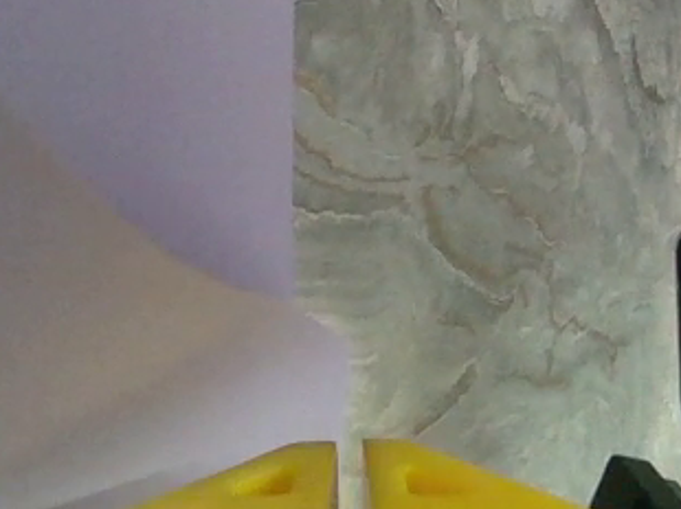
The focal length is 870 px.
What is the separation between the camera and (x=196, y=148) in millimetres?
108

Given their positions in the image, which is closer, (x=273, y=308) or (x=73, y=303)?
(x=73, y=303)

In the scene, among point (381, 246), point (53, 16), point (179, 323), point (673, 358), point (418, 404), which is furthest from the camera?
point (673, 358)

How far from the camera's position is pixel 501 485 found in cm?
8.0

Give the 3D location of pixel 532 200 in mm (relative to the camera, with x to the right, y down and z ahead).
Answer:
(45, -13, 200)

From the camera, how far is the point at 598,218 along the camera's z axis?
9.28 inches

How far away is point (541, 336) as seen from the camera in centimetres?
22.1

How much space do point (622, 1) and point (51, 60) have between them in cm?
17.3

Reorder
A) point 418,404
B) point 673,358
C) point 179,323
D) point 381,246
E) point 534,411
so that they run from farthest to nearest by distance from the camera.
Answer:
1. point 673,358
2. point 534,411
3. point 418,404
4. point 381,246
5. point 179,323

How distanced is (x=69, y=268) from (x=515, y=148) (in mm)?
117

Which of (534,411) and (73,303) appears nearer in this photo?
(73,303)

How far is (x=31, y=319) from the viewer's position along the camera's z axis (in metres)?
0.09

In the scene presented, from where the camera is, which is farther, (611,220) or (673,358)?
(673,358)

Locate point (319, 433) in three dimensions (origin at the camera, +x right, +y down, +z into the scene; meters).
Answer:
(-0.004, 0.030, 0.148)

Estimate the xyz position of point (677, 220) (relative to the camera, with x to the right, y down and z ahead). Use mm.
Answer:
(116, -12, 297)

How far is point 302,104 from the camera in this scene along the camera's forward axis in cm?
12.7

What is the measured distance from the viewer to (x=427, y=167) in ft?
0.53

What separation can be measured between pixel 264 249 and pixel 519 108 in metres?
0.08

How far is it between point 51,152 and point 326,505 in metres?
0.05

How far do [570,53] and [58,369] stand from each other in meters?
0.15

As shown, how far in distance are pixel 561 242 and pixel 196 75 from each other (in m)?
0.14

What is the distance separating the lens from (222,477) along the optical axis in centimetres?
8.2

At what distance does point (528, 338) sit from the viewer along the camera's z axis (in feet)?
0.70
